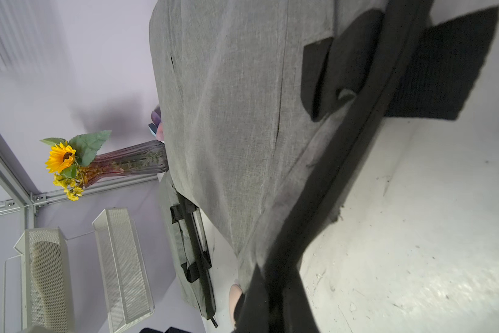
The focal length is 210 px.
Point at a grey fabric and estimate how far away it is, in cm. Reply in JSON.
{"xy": [233, 27], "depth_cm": 17.1}
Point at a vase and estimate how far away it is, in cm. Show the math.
Pixel: (140, 159)
Endpoints: (120, 149), (125, 175)
Size in the image = √((125 − 120)² + (175 − 149)²) = 26 px
Real size ≈ 7.5 cm
Depth = focal length × real size ÷ size in the image = 210 × 7.5 ÷ 26 = 60.6 cm
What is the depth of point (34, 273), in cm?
52.9
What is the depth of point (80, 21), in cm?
43.3
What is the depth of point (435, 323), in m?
0.144
